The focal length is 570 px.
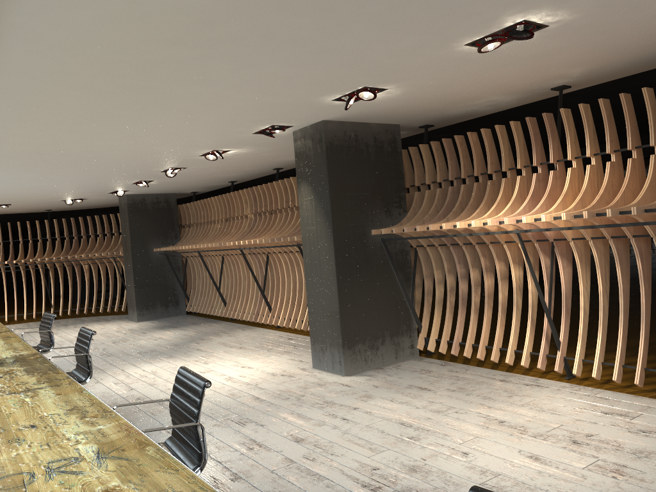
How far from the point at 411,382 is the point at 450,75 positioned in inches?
117

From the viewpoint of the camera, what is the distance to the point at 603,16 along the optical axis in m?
3.61

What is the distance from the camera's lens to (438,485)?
3369 millimetres

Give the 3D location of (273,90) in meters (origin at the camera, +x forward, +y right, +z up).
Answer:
(4.72, -0.45, 1.22)

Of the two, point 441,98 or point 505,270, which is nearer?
point 441,98

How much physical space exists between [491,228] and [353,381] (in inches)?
82.5

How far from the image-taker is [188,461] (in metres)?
2.86

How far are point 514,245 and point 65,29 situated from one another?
14.7 ft

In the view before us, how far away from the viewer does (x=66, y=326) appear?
41.4 feet

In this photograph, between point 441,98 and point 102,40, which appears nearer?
point 102,40

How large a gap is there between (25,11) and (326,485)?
312 centimetres

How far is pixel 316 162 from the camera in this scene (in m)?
6.28

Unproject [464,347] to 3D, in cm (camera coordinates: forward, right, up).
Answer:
(712, 171, -140)

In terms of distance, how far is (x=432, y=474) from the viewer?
353cm

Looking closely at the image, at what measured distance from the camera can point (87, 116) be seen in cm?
510

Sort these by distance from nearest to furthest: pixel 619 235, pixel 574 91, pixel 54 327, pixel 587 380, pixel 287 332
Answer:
1. pixel 619 235
2. pixel 587 380
3. pixel 574 91
4. pixel 287 332
5. pixel 54 327

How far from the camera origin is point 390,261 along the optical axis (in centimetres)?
657

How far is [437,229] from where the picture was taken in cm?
573

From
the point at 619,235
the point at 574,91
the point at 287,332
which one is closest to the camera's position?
the point at 619,235

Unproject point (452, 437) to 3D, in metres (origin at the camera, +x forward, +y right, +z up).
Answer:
(4.11, 0.90, -1.46)

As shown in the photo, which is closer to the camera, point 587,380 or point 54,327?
point 587,380

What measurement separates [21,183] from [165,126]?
471 centimetres

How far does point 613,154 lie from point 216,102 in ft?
11.5
